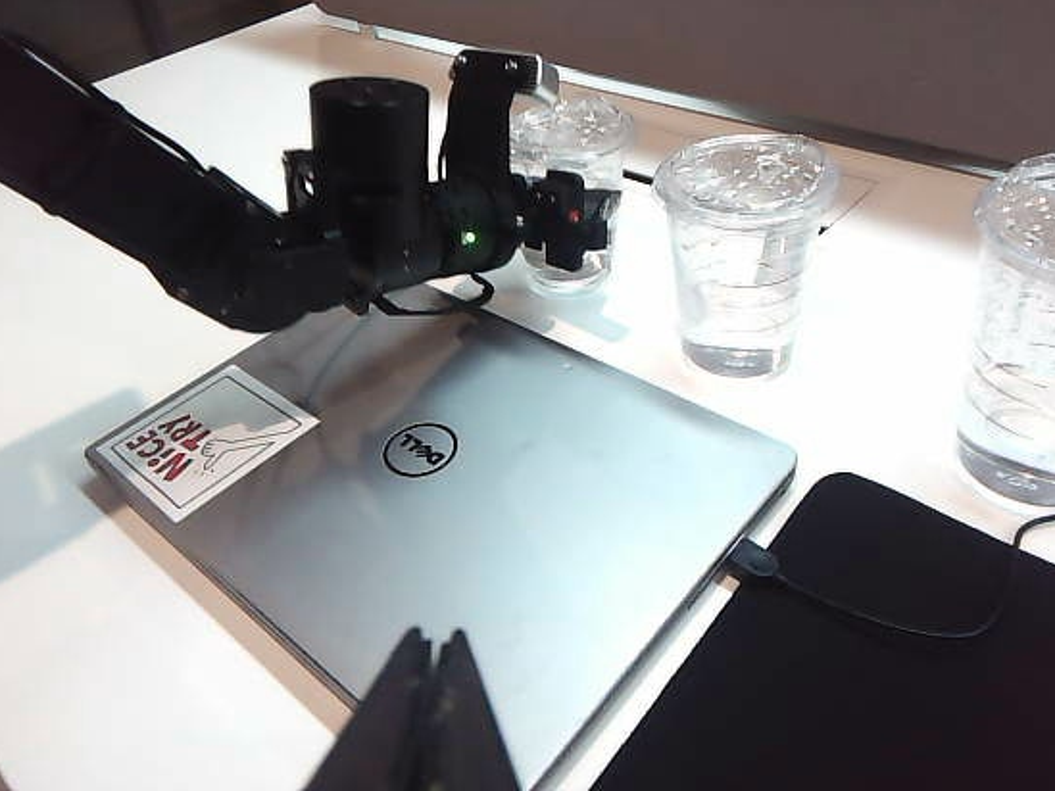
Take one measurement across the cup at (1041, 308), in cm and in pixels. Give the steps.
Actual size ~ 16.4 cm
Endpoints: (1041, 156), (1041, 505)
Size in pixels = 505 - 156 = 349 px
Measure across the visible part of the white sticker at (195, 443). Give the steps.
Actual size ~ 9.1 cm
Endpoints: (135, 485), (272, 390)
Size in pixels = sqrt((272 - 135)**2 + (485 - 390)**2) = 167 px
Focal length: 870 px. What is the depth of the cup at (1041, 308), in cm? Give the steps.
Distance = focal length * actual size / size in pixels = 870 * 16.4 / 349 = 40.9 cm
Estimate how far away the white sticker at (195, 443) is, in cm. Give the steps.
Distance = focal length * actual size / size in pixels = 870 * 9.1 / 167 = 47.4 cm
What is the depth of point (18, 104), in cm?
34.3
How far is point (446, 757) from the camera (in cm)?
8.1
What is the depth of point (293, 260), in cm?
42.2
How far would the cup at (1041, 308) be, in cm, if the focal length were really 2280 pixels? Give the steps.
Distance = focal length * actual size / size in pixels = 2280 * 16.4 / 349 = 107.1 cm
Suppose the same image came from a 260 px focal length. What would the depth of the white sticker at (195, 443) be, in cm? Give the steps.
Distance = focal length * actual size / size in pixels = 260 * 9.1 / 167 = 14.2 cm
